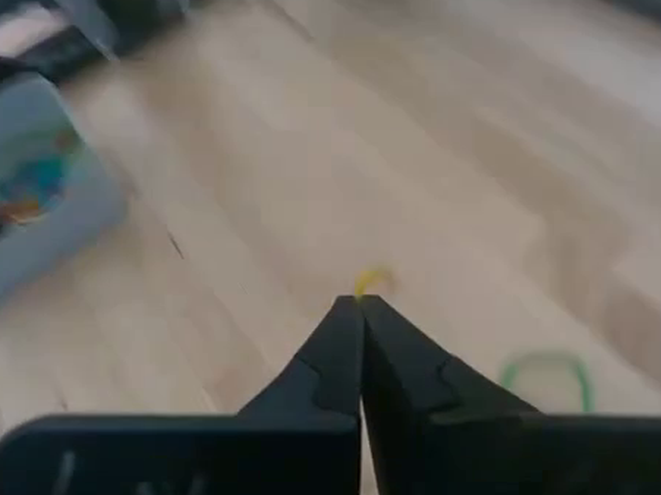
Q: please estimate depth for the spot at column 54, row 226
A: 0.389 m.
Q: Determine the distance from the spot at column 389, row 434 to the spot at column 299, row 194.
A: 0.355 m.
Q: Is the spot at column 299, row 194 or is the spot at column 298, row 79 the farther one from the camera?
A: The spot at column 298, row 79.
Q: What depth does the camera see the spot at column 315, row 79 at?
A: 0.491 m.
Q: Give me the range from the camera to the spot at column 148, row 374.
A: 0.354 m.
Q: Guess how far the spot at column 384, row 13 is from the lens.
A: 0.529 m.
